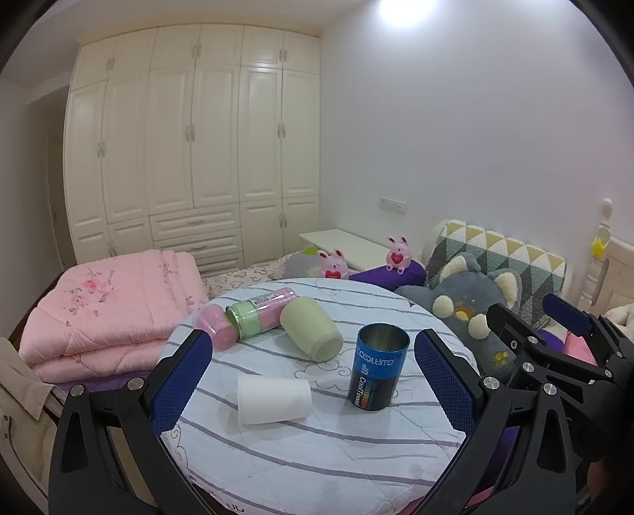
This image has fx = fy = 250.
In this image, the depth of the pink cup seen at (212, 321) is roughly 38.8 centimeters.
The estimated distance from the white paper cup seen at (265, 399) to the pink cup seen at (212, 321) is 19.5 centimeters.
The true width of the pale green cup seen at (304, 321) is 7.0 centimeters.
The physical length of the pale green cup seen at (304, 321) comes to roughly 12.0 centimeters.
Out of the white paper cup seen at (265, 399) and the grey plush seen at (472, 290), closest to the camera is the white paper cup.
